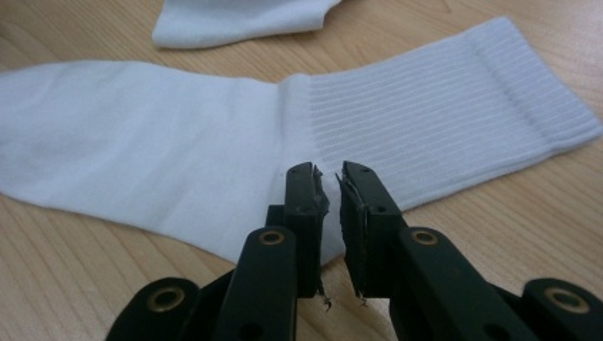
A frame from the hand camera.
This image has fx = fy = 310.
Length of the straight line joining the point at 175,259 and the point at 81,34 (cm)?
Around 15.3 cm.

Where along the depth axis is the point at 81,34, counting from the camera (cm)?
Roughly 18.1 cm.

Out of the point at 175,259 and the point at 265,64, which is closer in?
The point at 175,259, I think.

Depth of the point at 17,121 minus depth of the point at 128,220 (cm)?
The point at 17,121 is farther by 2.6 cm.

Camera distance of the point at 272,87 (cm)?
It's roughly 15.1 cm from the lens.

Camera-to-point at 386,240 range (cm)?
The camera is 7.3 cm from the point at 386,240.

